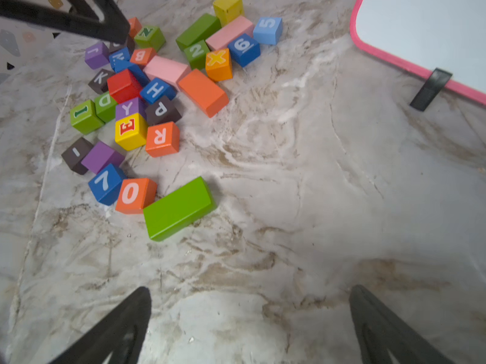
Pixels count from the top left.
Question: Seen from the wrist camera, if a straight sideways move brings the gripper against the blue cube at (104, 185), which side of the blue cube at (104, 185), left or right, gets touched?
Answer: Right.

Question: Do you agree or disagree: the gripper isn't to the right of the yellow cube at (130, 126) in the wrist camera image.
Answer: Disagree.

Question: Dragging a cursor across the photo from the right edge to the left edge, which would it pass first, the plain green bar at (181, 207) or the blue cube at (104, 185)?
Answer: The plain green bar.

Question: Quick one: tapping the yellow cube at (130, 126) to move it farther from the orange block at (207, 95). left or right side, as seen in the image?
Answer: Right.

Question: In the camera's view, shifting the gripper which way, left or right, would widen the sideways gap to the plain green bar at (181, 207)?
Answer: Right.

